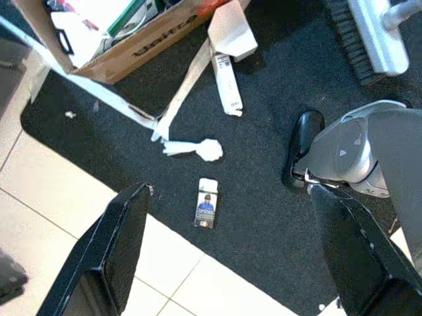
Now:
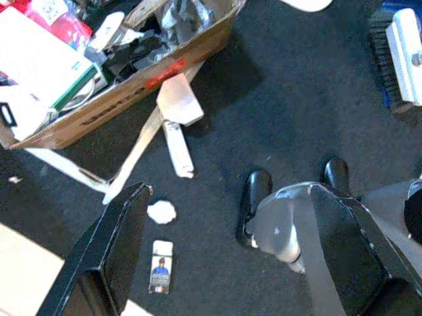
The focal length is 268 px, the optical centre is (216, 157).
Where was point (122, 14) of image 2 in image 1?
out of view
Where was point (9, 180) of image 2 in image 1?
[65, 114]
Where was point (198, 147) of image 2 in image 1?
[248, 85]
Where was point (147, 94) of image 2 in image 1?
[198, 24]
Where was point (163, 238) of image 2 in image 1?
[209, 176]
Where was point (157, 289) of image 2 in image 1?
[202, 223]
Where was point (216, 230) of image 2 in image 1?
[262, 171]
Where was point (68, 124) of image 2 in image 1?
[121, 53]
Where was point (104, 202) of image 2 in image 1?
[153, 139]
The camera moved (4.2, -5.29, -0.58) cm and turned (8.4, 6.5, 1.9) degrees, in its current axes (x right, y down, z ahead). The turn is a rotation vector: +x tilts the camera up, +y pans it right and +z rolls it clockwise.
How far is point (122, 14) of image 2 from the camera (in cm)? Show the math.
Same point in image 1: out of view, so can't triangulate
Depth: about 52.1 cm
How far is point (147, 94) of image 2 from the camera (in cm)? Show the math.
Same point in image 1: (198, 24)
Lens distortion: small
Corrected for the turn = (198, 24) rotated by (-8.4, -6.5, -1.9) degrees = (165, 70)
Parallax in y = 70 - 94 = -24 px
Pixels from centre = 70 - 157 = -87 px
Depth = (focal length * move down - pixels from centre * move ahead) / parallax = (268 * (-5.29) - (-87) * (-0.58)) / (-24) = (-1417.72 - 50.46) / (-24) = -1468.18 / (-24) = 61.2 cm
